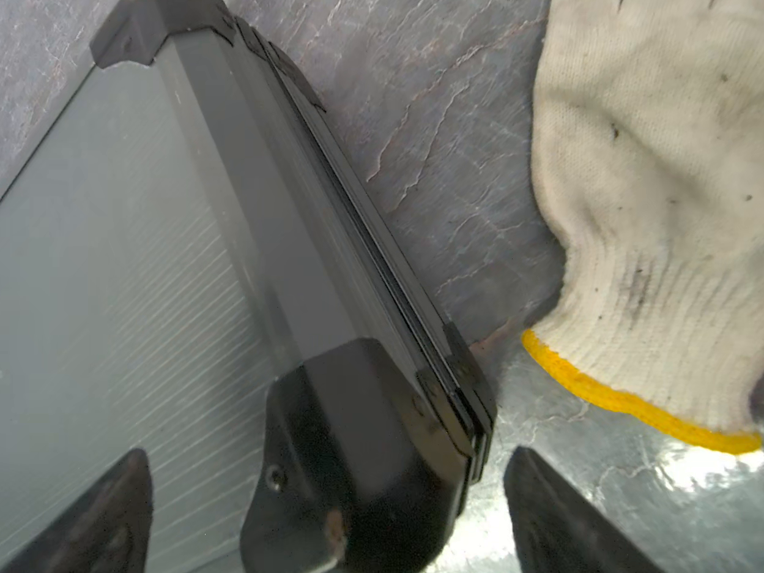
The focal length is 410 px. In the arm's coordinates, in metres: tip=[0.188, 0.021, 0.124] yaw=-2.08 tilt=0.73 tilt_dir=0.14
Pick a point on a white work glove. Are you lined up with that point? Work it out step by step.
White work glove: pixel (689, 171)
Spot straight below the gripper: (328, 476)
Error right in the image ≈ 0.093 m
Error up in the image ≈ 0.079 m
Image right, in the arm's axes = (cos(yaw), sin(yaw)) = (cos(-2.08), sin(-2.08)) = (-0.487, -0.873)
Image up, in the arm's axes = (-sin(yaw), cos(yaw)) = (0.873, -0.487)
Move = error right * image right + error up * image up = 0.093 * (-0.487, -0.873) + 0.079 * (0.873, -0.487) = (0.024, -0.120) m
New position = tip + move = (0.188, 0.021) + (0.024, -0.120) = (0.212, -0.099) m
Length of the move = sqrt(0.024^2 + (-0.120)^2) = 0.122 m
Lined up (within 0.02 m)? 0.122 >= 0.02, so no
